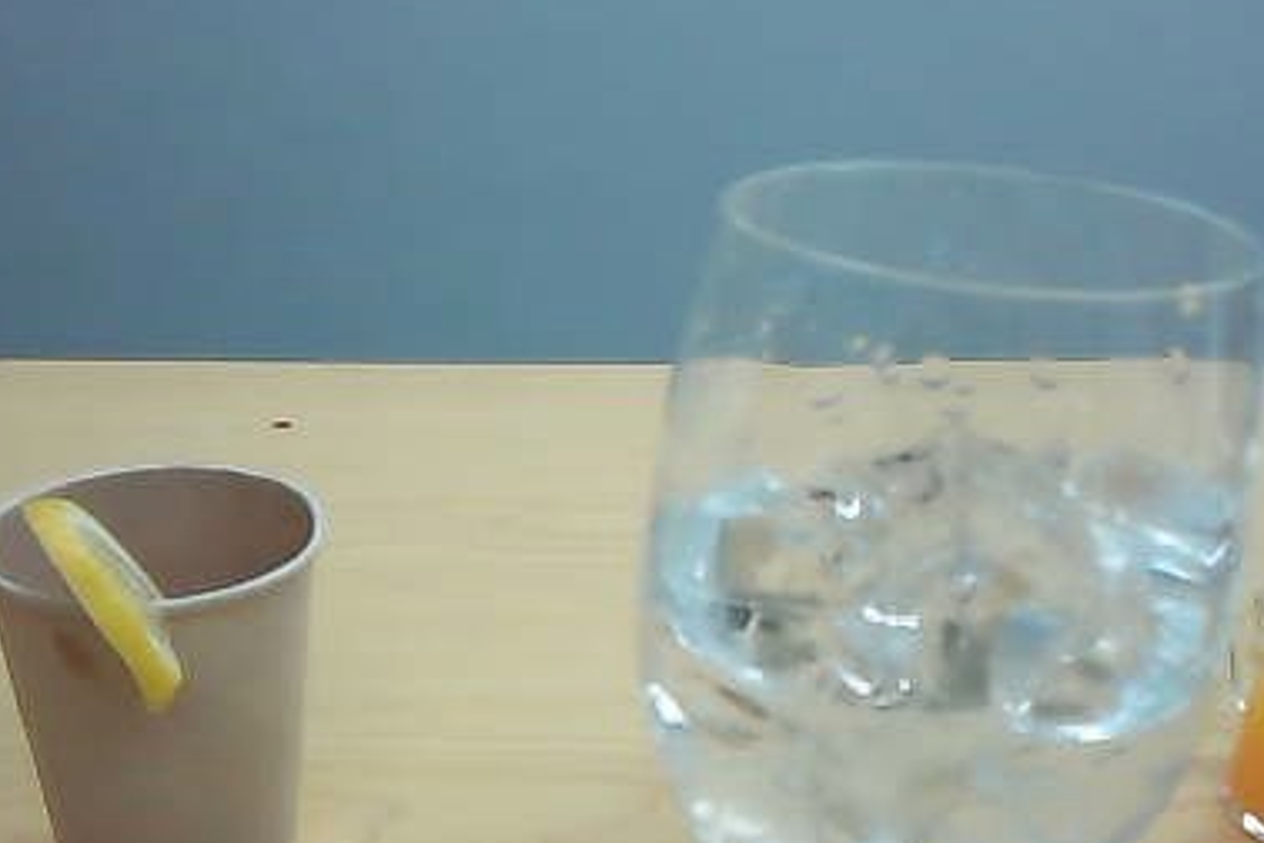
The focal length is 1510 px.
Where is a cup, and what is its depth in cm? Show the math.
Location: (175, 804)
Opposite edges: (18, 700), (299, 700)
Span in the image = 299 − 18 = 281 px
True span ≈ 5.9 cm
Distance = focal length × true span ÷ span in the image = 1510 × 5.9 ÷ 281 = 31.7 cm
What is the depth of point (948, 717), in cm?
17.2
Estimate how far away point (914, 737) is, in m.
0.173
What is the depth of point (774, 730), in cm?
17.9
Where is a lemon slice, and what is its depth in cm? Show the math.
Location: (108, 580)
Opposite edges: (51, 496), (178, 688)
Span in the image = √((178 − 51)² + (688 − 496)²) = 230 px
True span ≈ 4.4 cm
Distance = focal length × true span ÷ span in the image = 1510 × 4.4 ÷ 230 = 28.9 cm
